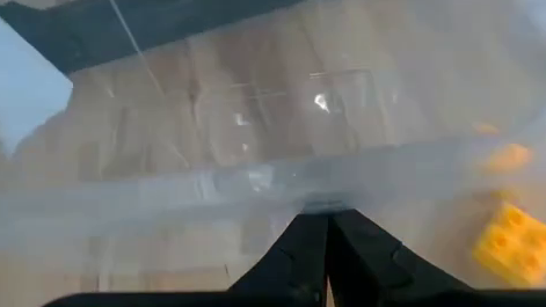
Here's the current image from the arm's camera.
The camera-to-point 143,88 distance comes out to 32.0 cm.
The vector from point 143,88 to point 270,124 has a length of 11.9 cm.
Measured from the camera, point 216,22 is 34.2 cm away.
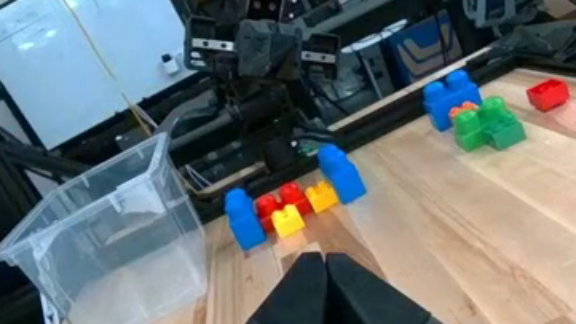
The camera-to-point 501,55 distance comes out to 78.8 cm.
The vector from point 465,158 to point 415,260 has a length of 18.0 cm.
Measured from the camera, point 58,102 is 341.5 cm away.
